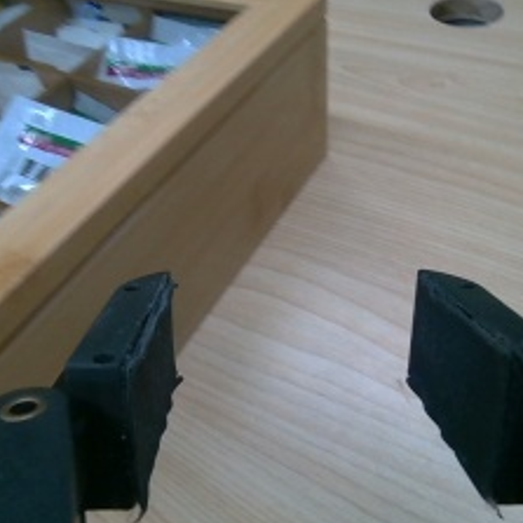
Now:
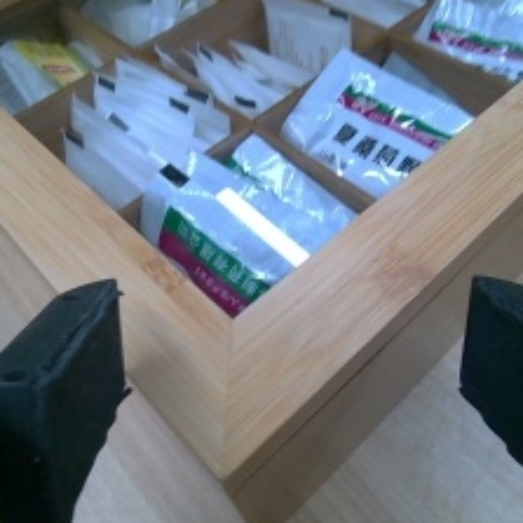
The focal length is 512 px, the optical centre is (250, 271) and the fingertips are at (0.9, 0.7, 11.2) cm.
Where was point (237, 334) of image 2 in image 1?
out of view
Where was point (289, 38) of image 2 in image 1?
[4, 96]
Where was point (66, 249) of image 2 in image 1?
out of view
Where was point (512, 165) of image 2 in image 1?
[122, 160]
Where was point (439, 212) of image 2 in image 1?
[54, 210]
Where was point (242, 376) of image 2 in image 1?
out of view
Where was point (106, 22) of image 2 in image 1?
out of view
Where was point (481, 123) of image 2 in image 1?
[103, 132]
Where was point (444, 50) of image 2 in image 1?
[119, 82]
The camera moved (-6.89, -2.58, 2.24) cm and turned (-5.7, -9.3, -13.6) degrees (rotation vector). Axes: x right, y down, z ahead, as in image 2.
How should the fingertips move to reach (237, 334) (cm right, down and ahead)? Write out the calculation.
Same point in image 1: out of view, so can't triangulate
Estimated depth ≈ 10.6 cm
Right of the camera = (x - centre x) * depth / focal length = (237 - 250) * 10.6 / 512 = -0.3 cm
Down from the camera = (y - centre y) * depth / focal length = (334 - 271) * 10.6 / 512 = 1.3 cm
From the fingertips = (right, down, depth) - fingertips = (-0.3, 1.3, 10.6) - (0.9, 0.7, 11.2) = (-1.2, 0.6, -0.6) cm
If I closed now, would that point be between the fingertips? yes
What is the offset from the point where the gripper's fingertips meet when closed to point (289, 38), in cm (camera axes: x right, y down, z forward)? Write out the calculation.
Same point in image 1: (4, 96)
Lens distortion: small
Without the rotation = (4, 96) rotated by (5.7, 9.3, 13.6) degrees = (143, 5)
Shift in x = 143 - 289 = -146 px
Pixels from centre = 143 - 250 = -107 px
Depth = (focal length * move right - pixels from centre * move ahead) / shift = (512 * (-6.89) - (-107) * 2.24) / (-146) = (-3527.68 - (-239.68)) / (-146) = -3288 / (-146) = 22.5 cm
Right of the camera = (x - centre x) * depth / focal length = (289 - 250) * 22.5 / 512 = 1.7 cm
Down from the camera = (y - centre y) * depth / focal length = (38 - 271) * 22.5 / 512 = -10.2 cm
From the fingertips = (right, down, depth) - fingertips = (1.7, -10.2, 22.5) - (0.9, 0.7, 11.2) = (0.8, -10.9, 11.3) cm
If I closed now, would that point be between the fingertips? no
